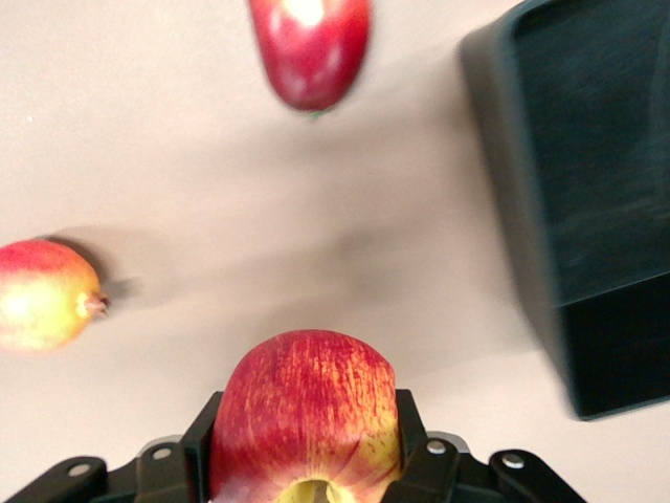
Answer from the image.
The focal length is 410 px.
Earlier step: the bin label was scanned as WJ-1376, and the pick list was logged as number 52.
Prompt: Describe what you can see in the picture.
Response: Your black gripper fingers are around a red and yellow apple, with a red fruit at the top, a red-yellow fruit with a small crown on the left, and a dark container on the right, all over a pale surface.

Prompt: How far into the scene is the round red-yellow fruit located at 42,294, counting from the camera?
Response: The depth of the round red-yellow fruit located at 42,294 is 26.1cm.

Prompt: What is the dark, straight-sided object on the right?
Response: It looks like an open, dark bin or tray.

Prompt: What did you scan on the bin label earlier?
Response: WJ-1376

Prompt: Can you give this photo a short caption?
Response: A robot gripper holds a piece of fruit above a pale surface, near a dark bin and more fruit.

